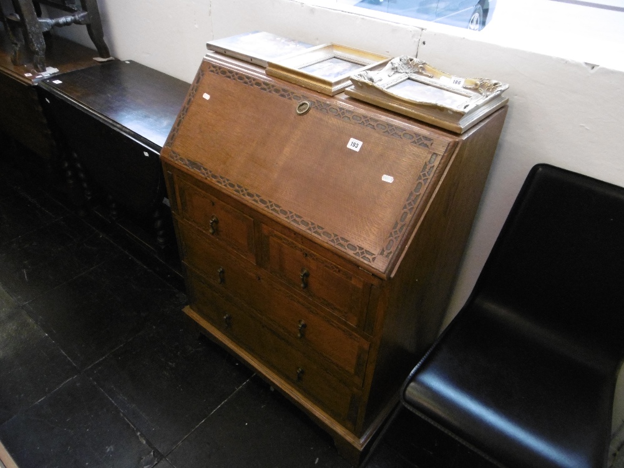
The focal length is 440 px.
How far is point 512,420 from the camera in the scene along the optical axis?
1.07m

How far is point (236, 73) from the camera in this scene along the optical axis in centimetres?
125

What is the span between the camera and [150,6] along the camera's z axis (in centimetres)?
200

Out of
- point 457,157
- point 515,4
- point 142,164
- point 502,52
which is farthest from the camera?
point 142,164

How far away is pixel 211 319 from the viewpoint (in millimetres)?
1698

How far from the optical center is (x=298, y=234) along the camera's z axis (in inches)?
42.0

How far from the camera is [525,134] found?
119 cm

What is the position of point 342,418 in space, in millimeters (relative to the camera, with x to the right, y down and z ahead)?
(96, 586, 1384)

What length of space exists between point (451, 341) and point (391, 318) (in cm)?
28

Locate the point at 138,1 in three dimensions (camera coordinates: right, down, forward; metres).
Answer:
(-0.82, -1.10, 2.05)

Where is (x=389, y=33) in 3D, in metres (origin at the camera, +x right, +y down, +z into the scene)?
(0.23, -0.60, 1.30)

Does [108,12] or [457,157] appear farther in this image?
[108,12]

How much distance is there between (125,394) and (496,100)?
1595mm

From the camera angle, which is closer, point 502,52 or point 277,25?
point 502,52

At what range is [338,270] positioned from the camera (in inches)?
41.4

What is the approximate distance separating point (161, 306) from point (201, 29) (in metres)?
1.23

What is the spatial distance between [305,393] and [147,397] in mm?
622

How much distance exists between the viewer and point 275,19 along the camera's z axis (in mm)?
1550

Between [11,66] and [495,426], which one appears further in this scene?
[11,66]

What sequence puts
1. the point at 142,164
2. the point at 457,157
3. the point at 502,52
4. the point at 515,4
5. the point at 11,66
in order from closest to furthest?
the point at 457,157 → the point at 502,52 → the point at 515,4 → the point at 142,164 → the point at 11,66

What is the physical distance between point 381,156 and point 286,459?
42.5 inches

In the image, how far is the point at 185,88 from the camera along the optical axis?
6.72 feet

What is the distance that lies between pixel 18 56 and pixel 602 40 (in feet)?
8.22
